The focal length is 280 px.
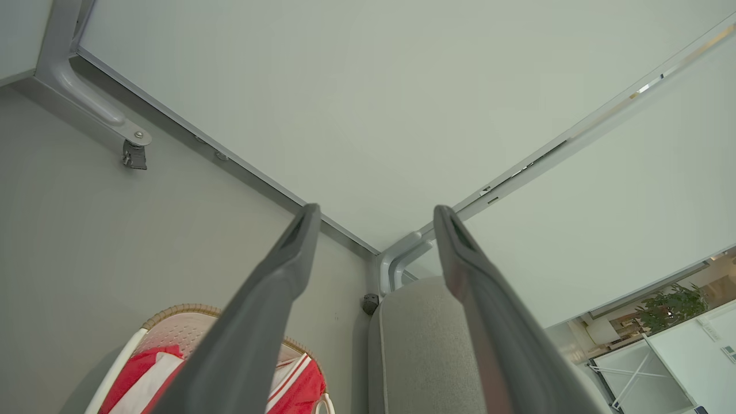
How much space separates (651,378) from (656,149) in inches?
142.44

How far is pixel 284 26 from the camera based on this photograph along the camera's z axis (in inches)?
21.57

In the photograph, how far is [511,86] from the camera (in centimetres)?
64.1

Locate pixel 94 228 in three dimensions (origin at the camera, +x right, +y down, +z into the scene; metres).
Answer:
(-0.471, 0.050, 0.464)

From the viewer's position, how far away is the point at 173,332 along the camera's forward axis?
393 millimetres

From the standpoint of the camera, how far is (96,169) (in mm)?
518

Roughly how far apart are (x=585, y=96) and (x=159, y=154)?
1017 millimetres

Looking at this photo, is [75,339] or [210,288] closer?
[75,339]

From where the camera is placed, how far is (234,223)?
0.691m

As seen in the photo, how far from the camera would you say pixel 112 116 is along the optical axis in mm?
513

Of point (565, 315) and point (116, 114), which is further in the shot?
point (565, 315)

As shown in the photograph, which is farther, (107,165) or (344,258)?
(344,258)

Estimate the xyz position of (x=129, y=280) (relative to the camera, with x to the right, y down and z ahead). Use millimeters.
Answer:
(-405, 137, 463)

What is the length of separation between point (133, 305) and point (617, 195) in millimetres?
1248

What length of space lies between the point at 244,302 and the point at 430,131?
0.692 m

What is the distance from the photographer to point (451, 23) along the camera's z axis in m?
0.558

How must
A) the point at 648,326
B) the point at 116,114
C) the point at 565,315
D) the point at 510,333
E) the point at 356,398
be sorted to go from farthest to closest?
the point at 648,326 → the point at 565,315 → the point at 356,398 → the point at 116,114 → the point at 510,333

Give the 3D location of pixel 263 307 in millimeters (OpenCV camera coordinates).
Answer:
(-25, 26, 67)

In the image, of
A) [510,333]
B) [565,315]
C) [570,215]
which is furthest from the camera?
[565,315]

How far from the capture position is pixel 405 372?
0.576 metres

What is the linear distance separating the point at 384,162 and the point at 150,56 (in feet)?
1.864

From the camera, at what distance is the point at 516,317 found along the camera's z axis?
0.208 feet

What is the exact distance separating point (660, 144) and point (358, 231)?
0.897m
